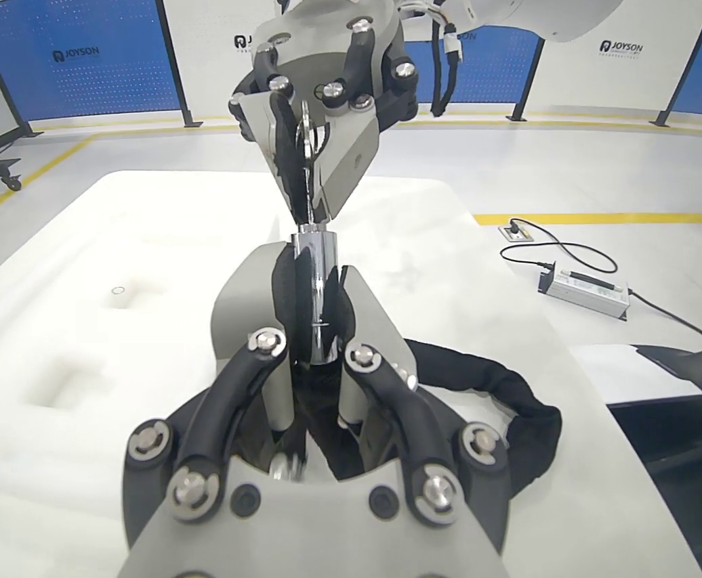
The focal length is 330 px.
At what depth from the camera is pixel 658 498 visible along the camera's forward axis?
21.7cm

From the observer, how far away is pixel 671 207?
1902 millimetres

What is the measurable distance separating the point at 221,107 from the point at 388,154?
160.0 cm

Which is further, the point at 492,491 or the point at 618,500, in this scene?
the point at 618,500

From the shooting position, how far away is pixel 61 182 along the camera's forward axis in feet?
5.973

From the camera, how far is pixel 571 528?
0.663ft

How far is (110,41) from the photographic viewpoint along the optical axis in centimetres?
218.9

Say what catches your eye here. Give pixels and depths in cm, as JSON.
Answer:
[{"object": "lock", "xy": [315, 290], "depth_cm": 12.1}]

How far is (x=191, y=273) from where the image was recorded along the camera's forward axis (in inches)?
11.69

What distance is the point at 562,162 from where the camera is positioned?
2305mm

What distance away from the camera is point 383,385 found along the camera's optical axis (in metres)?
0.083

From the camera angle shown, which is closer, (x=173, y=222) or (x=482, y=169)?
(x=173, y=222)

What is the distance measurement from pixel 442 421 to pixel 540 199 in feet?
7.131

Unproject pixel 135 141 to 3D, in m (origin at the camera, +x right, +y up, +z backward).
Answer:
(-1.753, 1.204, -2.395)

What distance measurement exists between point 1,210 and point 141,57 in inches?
65.12

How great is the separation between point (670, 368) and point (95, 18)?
144.37 inches

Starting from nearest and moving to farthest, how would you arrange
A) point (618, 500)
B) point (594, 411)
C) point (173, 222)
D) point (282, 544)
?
point (282, 544) < point (618, 500) < point (594, 411) < point (173, 222)

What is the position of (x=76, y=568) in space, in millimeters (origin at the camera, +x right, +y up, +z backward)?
(-149, -155, -155)
